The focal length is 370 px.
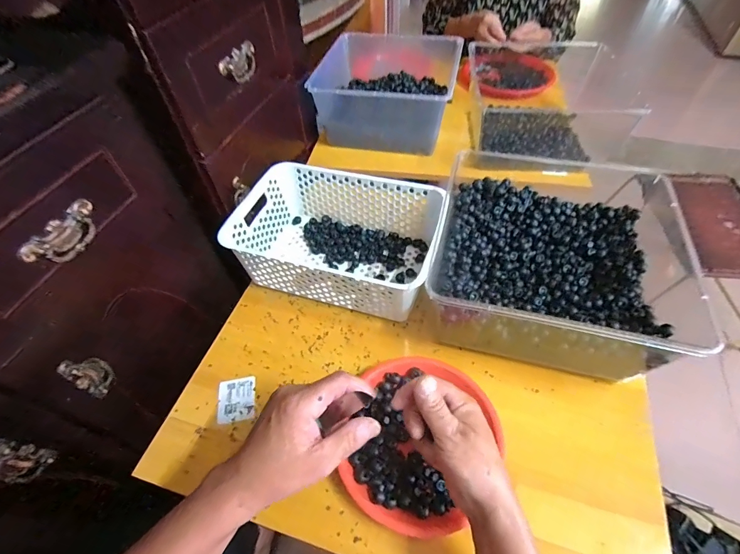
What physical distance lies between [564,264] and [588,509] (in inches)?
12.59

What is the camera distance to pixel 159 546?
29.9 cm

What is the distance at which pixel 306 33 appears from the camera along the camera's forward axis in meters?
1.19

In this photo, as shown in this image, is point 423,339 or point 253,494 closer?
point 253,494

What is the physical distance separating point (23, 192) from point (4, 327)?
147 millimetres

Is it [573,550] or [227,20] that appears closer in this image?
[573,550]

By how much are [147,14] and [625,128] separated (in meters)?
0.78

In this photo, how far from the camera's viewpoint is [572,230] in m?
0.57

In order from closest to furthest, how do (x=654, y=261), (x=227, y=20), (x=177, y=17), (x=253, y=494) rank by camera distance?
(x=253, y=494) → (x=177, y=17) → (x=227, y=20) → (x=654, y=261)

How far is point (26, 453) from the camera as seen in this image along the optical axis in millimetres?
446

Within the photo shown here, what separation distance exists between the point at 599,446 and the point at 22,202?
699mm

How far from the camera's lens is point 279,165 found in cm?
62.7

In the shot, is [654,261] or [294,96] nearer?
[294,96]

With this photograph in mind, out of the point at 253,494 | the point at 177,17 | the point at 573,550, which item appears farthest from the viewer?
the point at 177,17

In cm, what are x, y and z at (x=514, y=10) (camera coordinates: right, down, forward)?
(42.1, -77.7, 106.7)

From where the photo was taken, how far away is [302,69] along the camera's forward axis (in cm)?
75.8

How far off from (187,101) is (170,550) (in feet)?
1.69

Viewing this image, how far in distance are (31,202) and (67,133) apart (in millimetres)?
83

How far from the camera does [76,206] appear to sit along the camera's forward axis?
1.356 ft

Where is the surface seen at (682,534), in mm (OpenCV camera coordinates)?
(487, 401, 571)

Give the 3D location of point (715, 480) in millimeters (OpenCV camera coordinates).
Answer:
(869, 513, 921)

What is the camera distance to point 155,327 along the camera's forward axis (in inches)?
24.85

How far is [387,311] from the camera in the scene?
21.04 inches
